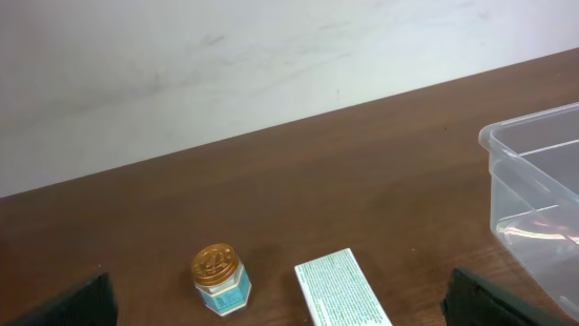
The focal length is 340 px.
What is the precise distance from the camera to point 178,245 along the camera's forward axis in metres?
0.397

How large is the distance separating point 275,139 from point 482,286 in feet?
1.671

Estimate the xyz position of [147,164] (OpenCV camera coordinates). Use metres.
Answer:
(-0.259, 0.003, 0.616)

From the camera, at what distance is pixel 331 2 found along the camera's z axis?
0.534 m

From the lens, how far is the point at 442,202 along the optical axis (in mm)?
357

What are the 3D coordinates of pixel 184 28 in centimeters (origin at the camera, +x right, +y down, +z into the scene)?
(-16.3, -20.8, 52.7)

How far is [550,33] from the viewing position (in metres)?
0.600

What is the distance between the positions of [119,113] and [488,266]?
0.572 m

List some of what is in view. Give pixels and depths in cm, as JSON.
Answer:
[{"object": "small gold-lidded jar", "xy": [219, 278], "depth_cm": 27.4}, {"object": "white-and-green box", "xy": [351, 306], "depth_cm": 24.2}]

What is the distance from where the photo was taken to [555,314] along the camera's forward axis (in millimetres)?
237

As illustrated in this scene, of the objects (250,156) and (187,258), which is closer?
(187,258)

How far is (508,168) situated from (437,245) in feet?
0.304

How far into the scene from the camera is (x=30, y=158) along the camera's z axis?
601mm

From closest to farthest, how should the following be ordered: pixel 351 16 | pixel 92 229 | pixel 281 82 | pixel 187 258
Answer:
pixel 187 258, pixel 92 229, pixel 351 16, pixel 281 82

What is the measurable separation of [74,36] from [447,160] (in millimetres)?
563

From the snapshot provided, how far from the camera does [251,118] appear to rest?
0.614 metres

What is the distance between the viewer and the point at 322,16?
54.1 cm

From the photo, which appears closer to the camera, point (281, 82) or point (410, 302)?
point (410, 302)
